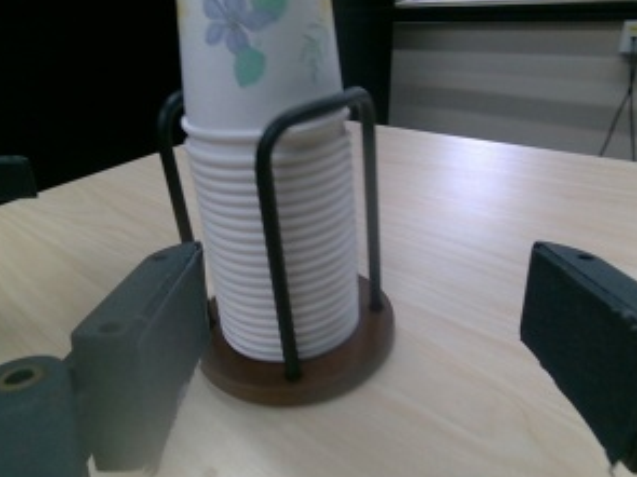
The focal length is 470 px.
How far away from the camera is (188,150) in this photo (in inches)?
7.59

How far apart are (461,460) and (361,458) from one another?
0.039m

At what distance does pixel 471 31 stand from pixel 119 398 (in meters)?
1.711

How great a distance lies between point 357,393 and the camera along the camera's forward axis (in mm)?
215

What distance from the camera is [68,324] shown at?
0.280 m

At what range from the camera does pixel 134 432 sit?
6.9 cm

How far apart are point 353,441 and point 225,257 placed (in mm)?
93

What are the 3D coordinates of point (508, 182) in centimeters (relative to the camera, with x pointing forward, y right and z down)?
(41.5, 16.9, -5.0)

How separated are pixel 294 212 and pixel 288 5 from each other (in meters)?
0.076

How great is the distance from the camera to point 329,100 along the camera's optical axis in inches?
6.73

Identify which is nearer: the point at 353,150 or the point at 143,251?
the point at 143,251

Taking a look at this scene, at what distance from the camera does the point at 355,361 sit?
219 mm

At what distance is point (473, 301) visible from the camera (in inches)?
10.62

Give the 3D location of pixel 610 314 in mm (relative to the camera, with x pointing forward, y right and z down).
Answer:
(74, 46, 12)

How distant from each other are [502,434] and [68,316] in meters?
0.250

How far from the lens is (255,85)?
0.173m

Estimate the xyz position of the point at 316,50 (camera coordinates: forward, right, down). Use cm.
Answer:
(17.7, -0.1, -7.1)

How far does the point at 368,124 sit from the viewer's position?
203 mm

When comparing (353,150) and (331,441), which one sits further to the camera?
(353,150)

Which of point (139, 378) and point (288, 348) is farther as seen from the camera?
point (288, 348)

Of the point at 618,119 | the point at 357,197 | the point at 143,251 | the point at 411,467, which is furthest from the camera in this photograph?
the point at 618,119

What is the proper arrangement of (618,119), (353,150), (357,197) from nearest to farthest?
(357,197)
(353,150)
(618,119)

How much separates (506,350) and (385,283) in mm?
84
